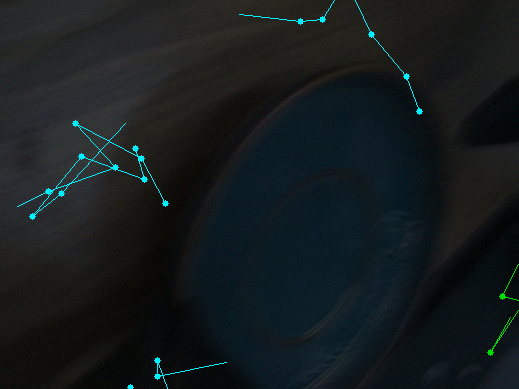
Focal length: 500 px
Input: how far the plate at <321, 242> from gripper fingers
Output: About 7.4cm
